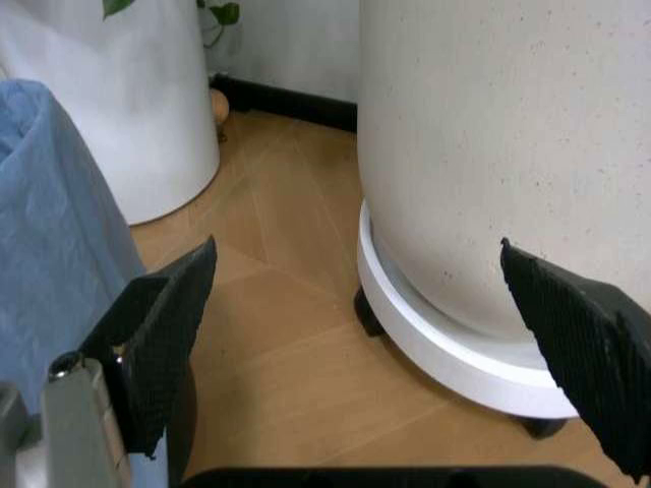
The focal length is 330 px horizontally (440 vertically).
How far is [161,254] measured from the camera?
0.645m

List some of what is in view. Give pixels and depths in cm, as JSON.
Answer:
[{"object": "white planter", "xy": [478, 154], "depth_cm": 26.0}]

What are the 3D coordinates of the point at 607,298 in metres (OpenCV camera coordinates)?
(0.072, 0.010, 0.083)

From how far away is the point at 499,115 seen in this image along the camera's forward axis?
0.785 feet

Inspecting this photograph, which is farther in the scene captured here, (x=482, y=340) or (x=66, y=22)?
(x=66, y=22)

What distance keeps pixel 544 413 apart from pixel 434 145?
0.263m

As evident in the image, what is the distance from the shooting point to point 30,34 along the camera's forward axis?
506 mm

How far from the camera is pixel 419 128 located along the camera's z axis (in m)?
0.292

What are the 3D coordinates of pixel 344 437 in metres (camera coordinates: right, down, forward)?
(0.025, 0.185, 0.422)

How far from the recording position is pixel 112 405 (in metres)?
0.071

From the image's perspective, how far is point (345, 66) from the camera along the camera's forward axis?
2.833ft

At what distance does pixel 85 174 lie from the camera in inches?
8.01

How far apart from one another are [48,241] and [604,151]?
0.348 meters

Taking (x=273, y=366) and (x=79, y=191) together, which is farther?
(x=273, y=366)

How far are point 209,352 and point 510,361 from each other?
0.411 m

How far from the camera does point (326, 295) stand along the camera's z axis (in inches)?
22.33

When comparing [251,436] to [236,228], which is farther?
[236,228]

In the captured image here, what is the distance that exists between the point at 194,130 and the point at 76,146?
0.536 m
